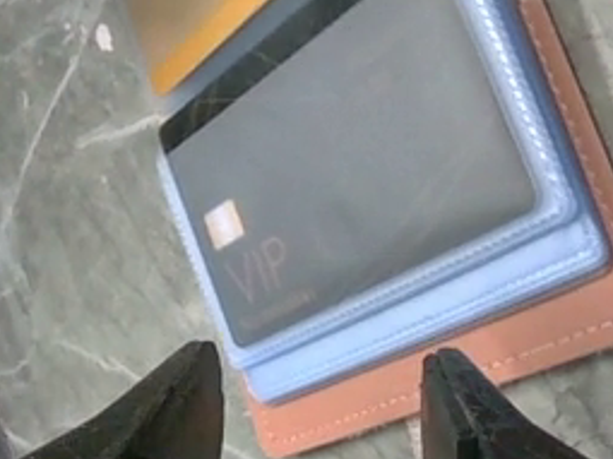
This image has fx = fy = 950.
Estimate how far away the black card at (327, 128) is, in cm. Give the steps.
Physical size ≈ 5.4 cm
Opposite edges: (280, 26), (396, 275)
Size in pixels = √((396 - 280)² + (275 - 26)²) = 275 px
Distance = focal length · physical size / size in pixels = 950 · 5.4 / 275 = 18.7 cm
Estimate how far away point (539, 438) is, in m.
0.100
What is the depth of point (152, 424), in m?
0.108
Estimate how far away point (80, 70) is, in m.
0.261
